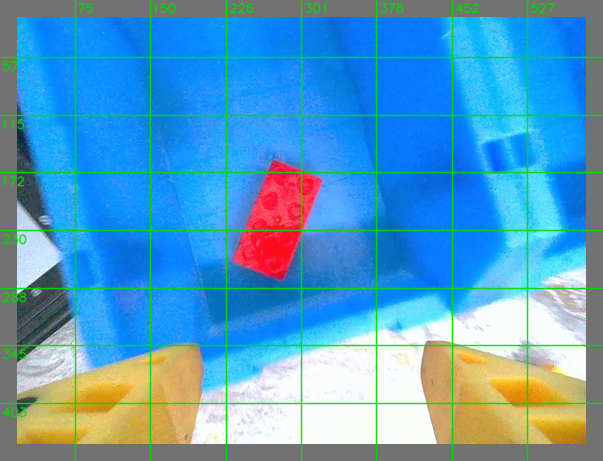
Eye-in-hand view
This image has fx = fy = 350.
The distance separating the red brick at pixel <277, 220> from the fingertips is 4.6 inches.
